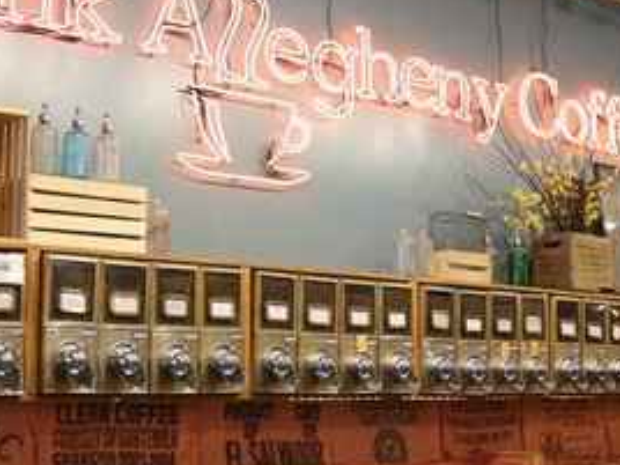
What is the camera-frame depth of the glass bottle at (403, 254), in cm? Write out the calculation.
Edge pixels: (404, 227), (404, 275)
True size across the line of sight ≈ 24.6 cm
Size in pixels = 275 − 227 = 48 px
Focal length ≈ 1130 px
Distance from the camera = focal length × true size ÷ size in pixels = 1130 × 24.6 ÷ 48 = 579.1 cm
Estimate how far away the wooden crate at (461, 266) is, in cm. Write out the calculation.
Edge pixels: (430, 264), (492, 268)
True size across the line of sight ≈ 31.7 cm
Size in pixels = √((492 − 430)² + (268 − 264)²) = 62 px
Distance from the camera = focal length × true size ÷ size in pixels = 1130 × 31.7 ÷ 62 = 577.8 cm
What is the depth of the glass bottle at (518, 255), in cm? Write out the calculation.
Edge pixels: (518, 232), (518, 285)
True size across the line of sight ≈ 29.5 cm
Size in pixels = 285 − 232 = 53 px
Distance from the camera = focal length × true size ÷ size in pixels = 1130 × 29.5 ÷ 53 = 629.0 cm
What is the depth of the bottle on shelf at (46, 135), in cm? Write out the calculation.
Edge pixels: (46, 103), (46, 175)
True size across the line of sight ≈ 28.3 cm
Size in pixels = 175 − 103 = 72 px
Distance from the camera = focal length × true size ÷ size in pixels = 1130 × 28.3 ÷ 72 = 444.2 cm
